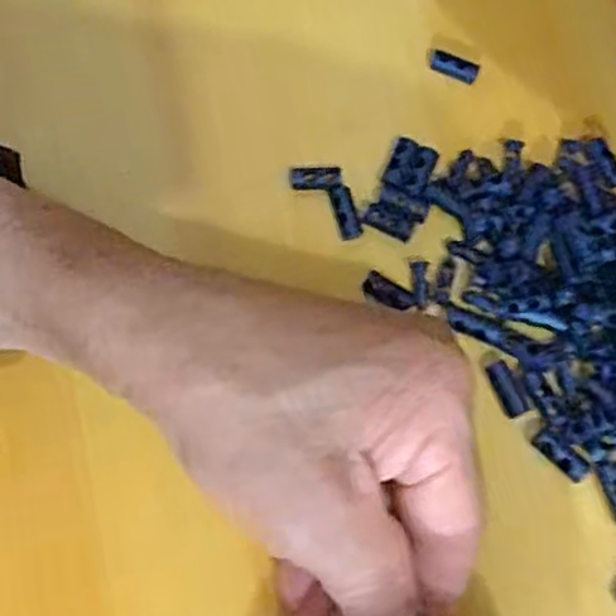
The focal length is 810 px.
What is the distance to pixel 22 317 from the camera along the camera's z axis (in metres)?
0.228

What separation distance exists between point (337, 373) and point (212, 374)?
0.100 ft

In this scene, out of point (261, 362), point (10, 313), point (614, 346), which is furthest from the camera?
point (614, 346)

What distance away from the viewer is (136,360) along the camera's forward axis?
20.6 centimetres

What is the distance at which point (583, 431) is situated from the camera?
26.1 cm

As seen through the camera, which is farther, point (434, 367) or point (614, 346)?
point (614, 346)

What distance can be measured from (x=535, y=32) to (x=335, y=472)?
39.0 centimetres

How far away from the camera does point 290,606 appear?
25.5 cm

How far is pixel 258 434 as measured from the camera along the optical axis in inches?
7.82

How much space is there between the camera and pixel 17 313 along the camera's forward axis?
0.228m

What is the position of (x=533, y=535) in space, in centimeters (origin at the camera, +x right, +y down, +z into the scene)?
(7.0, 6.9, 26.6)

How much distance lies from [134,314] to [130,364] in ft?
0.040

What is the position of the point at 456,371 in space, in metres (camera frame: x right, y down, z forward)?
(0.038, 0.015, 0.211)

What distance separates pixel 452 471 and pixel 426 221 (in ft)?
0.326

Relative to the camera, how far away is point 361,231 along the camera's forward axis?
0.284m

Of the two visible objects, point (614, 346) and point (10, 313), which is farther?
point (614, 346)

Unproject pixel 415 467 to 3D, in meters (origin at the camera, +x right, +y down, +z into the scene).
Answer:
(0.027, 0.039, 0.211)

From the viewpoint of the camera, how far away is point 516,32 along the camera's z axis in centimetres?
49.8

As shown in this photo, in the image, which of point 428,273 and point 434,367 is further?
point 428,273

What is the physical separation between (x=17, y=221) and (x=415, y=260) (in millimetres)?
131

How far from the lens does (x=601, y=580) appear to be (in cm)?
26.1

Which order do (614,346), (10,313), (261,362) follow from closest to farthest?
(261,362) < (10,313) < (614,346)
